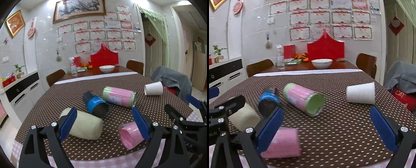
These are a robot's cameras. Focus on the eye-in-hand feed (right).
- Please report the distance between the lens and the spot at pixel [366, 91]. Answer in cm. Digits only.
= 29.4
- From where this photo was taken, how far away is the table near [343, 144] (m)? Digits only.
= 0.194
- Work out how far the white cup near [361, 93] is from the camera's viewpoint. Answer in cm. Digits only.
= 30.4
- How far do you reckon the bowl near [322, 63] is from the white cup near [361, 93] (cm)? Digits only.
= 54.1
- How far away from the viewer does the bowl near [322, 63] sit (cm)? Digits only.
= 80.6
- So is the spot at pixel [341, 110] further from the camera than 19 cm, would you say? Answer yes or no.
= yes
